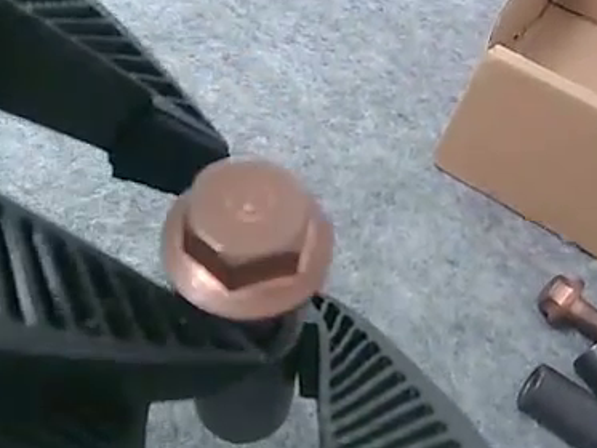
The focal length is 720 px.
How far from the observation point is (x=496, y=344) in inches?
10.94

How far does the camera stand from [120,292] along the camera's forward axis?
0.086 meters

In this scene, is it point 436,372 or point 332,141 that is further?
point 332,141

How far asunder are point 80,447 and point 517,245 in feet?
0.833

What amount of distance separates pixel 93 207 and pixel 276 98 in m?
0.105

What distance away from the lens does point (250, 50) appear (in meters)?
0.354

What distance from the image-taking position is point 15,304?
0.245ft

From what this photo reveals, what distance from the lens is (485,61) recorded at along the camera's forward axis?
0.932 feet

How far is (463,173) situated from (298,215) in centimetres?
24.4

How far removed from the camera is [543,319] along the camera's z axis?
290mm

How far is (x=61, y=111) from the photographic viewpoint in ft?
0.361

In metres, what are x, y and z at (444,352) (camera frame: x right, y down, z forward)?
(0.053, 0.047, 0.271)

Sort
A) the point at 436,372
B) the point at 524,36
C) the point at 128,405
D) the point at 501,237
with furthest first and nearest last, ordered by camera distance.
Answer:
the point at 524,36, the point at 501,237, the point at 436,372, the point at 128,405

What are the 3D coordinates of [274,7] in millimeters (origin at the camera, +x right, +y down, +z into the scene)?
(-13, -116, 379)

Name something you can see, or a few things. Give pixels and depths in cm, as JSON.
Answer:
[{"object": "black sleeve", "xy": [245, 407], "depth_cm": 12.6}]

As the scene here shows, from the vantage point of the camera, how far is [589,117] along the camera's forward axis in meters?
0.275

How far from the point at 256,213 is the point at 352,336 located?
0.103 ft

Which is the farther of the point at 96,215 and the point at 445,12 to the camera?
the point at 445,12
